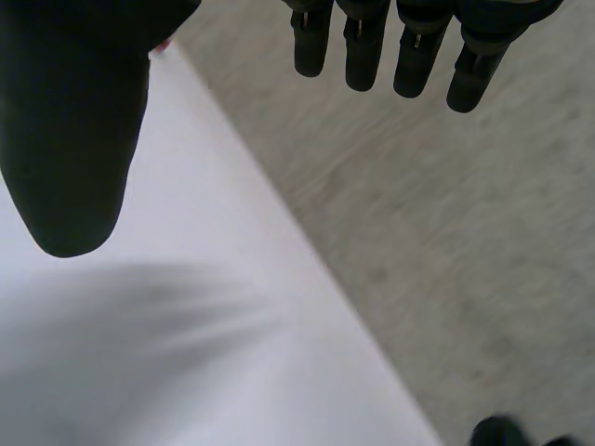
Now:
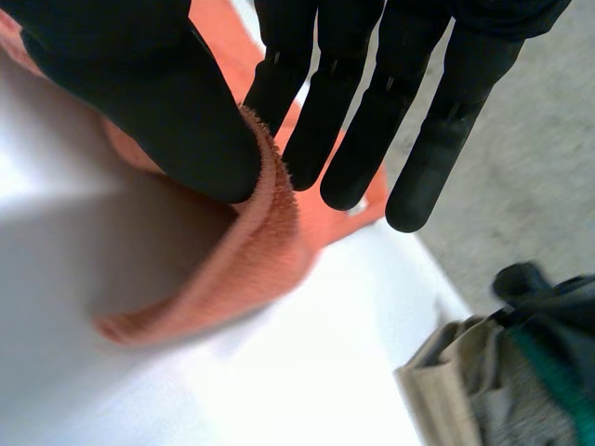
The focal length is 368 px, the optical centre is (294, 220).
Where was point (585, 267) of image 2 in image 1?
[576, 419]
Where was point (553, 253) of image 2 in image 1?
[539, 399]
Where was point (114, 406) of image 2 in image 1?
out of view
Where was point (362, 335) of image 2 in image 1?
out of view
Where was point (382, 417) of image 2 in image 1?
out of view
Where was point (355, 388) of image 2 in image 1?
out of view
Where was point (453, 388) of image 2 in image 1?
out of view
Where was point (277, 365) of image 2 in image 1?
out of view
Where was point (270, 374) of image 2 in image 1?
out of view
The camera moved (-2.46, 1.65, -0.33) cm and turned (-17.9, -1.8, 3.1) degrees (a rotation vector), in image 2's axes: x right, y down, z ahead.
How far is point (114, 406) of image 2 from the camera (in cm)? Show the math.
Match in image 1: out of view, so can't triangulate
Depth by eye ~ 14.1 cm
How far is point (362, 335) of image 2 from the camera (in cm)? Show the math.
Match in image 1: out of view, so can't triangulate
Depth by eye ~ 32.1 cm
